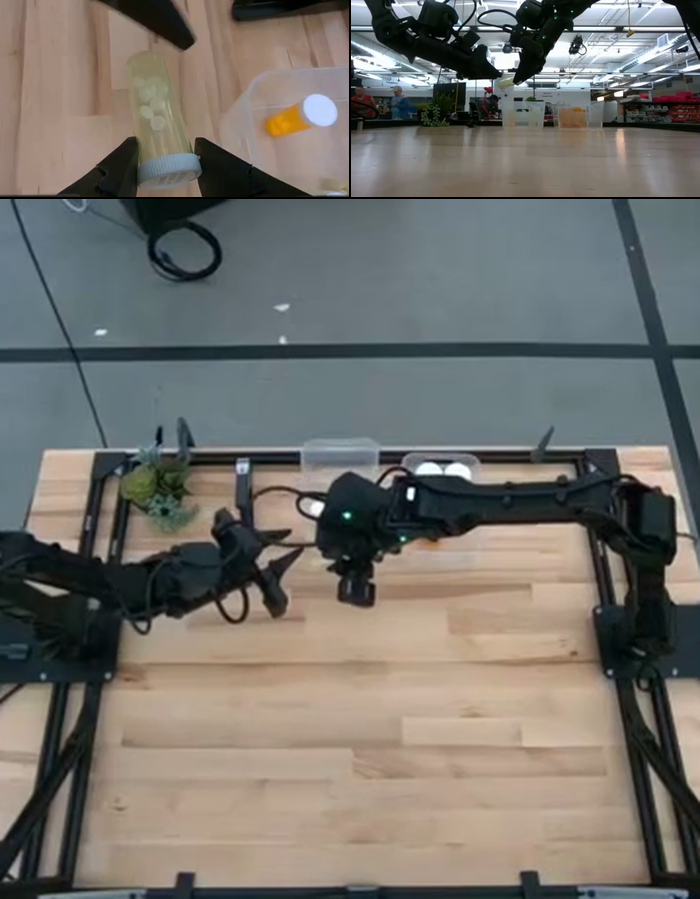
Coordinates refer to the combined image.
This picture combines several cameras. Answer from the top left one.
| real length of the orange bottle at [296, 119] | 63 mm. |
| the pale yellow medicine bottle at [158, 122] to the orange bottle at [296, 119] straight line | 145 mm. |
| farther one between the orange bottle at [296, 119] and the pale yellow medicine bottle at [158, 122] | The orange bottle. |
